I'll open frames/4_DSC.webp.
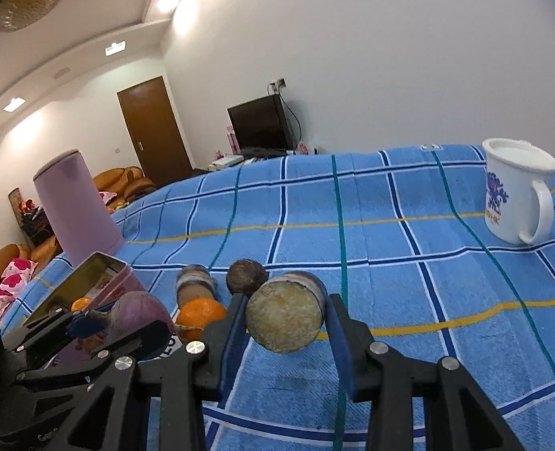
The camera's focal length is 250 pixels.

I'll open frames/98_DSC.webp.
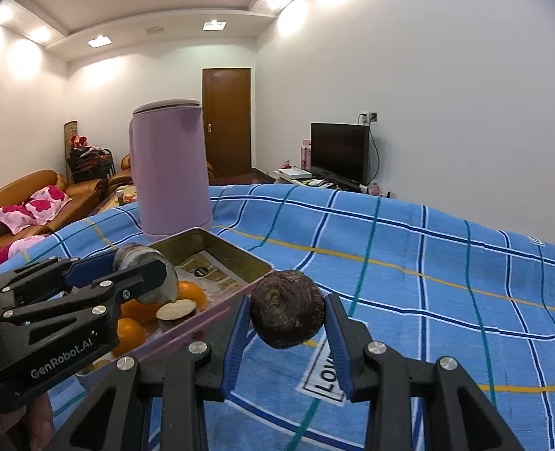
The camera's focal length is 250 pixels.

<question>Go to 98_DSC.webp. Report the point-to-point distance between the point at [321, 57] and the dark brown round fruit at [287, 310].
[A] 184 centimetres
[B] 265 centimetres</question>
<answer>[B]</answer>
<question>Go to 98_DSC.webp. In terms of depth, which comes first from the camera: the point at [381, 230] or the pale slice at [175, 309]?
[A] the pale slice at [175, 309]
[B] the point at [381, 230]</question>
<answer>[A]</answer>
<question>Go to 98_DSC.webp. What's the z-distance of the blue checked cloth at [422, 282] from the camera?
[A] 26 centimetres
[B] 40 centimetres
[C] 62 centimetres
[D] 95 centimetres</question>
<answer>[A]</answer>
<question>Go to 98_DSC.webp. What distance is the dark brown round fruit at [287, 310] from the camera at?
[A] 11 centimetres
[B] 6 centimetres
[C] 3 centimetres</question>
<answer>[A]</answer>
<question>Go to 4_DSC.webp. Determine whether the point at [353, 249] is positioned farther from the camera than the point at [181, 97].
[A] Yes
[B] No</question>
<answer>[B]</answer>
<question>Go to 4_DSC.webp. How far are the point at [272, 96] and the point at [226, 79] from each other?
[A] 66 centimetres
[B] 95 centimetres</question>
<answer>[B]</answer>
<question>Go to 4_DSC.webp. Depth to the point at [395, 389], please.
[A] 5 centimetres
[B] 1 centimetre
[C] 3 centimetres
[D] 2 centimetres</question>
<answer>[A]</answer>
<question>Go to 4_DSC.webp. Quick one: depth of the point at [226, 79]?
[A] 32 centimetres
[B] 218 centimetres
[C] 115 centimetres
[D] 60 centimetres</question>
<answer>[B]</answer>
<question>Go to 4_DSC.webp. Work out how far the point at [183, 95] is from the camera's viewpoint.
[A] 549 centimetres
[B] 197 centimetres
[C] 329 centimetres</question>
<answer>[C]</answer>
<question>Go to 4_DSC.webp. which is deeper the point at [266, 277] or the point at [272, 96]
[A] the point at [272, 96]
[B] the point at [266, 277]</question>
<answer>[A]</answer>
